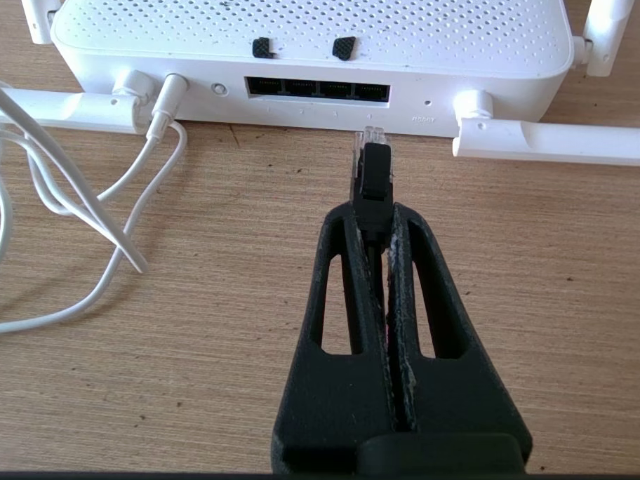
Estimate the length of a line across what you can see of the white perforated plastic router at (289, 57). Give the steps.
Physical size ≈ 19.0 cm
Edge pixels: (64, 57), (572, 57)
Size in the image = 572 - 64 = 508 px
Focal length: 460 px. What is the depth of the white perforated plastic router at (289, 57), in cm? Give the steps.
Distance = focal length · physical size / size in the image = 460 · 19.0 / 508 = 17.2 cm
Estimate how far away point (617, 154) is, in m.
0.15
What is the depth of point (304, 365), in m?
0.08
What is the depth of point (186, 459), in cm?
13.4
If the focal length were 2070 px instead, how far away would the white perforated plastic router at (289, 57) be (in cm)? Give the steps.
Distance = focal length · physical size / size in the image = 2070 · 19.0 / 508 = 77.4 cm
